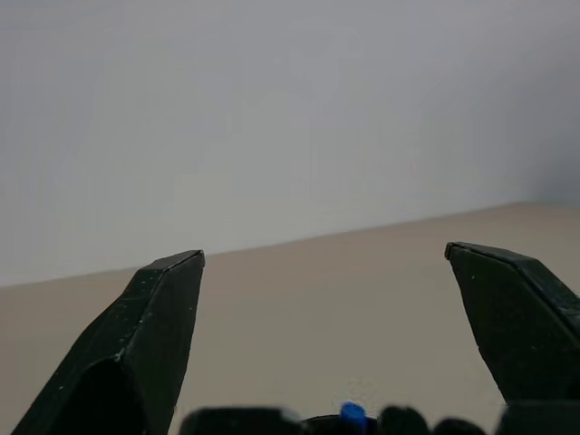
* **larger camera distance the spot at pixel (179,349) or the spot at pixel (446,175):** spot at pixel (446,175)
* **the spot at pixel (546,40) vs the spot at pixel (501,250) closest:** spot at pixel (501,250)
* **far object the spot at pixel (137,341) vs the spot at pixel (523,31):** spot at pixel (523,31)
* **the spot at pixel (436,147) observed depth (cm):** 78.2
